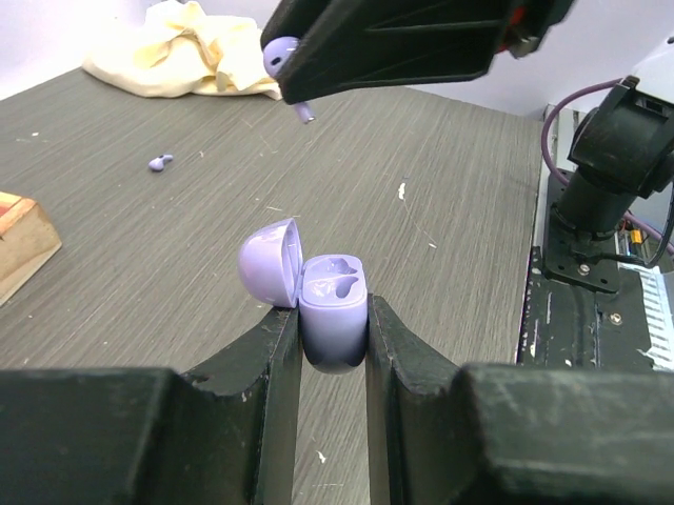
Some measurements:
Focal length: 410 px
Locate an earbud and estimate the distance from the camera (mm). x=282, y=58, 147 mm
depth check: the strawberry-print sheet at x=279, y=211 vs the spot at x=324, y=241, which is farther Can't see any strawberry-print sheet.
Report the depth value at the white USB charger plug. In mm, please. Not in frame.
